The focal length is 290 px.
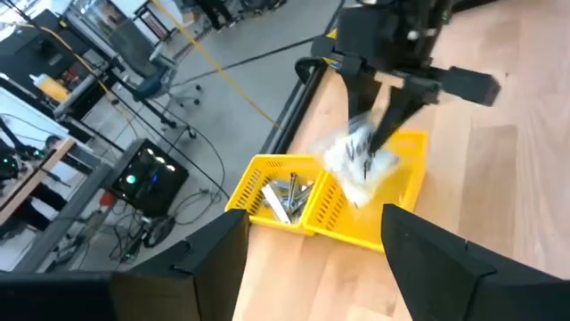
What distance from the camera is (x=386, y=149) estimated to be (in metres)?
0.314

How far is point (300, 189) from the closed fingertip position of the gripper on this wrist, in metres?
0.346

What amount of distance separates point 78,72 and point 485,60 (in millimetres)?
2693

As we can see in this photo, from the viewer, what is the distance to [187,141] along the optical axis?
2.990 metres

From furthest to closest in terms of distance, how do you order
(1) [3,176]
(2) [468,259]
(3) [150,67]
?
(3) [150,67] > (1) [3,176] > (2) [468,259]

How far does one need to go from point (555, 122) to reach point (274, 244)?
37.1cm

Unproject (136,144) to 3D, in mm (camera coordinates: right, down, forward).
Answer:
(-1224, -158, 2332)

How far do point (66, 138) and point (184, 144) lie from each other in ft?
3.286

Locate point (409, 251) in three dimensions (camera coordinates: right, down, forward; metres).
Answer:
(0.036, 0.026, 0.085)

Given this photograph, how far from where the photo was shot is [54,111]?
2150mm

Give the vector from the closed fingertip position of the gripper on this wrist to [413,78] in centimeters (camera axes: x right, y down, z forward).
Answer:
(9.6, -9.0, 13.2)

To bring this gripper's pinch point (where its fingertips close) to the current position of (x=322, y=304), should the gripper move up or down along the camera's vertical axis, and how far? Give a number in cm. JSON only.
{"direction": "down", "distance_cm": 14.4}

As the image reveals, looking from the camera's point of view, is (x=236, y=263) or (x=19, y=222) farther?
(x=19, y=222)

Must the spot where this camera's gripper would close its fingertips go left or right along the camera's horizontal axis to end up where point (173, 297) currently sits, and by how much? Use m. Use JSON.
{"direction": "left", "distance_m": 0.030}

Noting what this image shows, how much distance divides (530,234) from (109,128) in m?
3.434

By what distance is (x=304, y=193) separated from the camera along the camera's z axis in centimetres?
44.4

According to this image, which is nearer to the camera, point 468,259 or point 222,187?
point 468,259

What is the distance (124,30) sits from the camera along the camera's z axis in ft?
10.446

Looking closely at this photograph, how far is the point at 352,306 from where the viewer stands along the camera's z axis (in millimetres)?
314

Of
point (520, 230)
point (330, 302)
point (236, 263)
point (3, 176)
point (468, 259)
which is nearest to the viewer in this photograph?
point (468, 259)

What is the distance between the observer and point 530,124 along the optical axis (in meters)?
0.327

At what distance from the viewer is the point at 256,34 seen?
3.835 metres

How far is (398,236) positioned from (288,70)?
8.954 feet

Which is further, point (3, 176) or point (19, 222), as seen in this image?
point (19, 222)

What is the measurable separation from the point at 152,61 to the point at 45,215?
1914mm

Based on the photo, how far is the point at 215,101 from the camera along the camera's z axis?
10.603 feet

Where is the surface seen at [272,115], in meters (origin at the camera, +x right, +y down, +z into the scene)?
(-0.124, -0.389, 2.347)
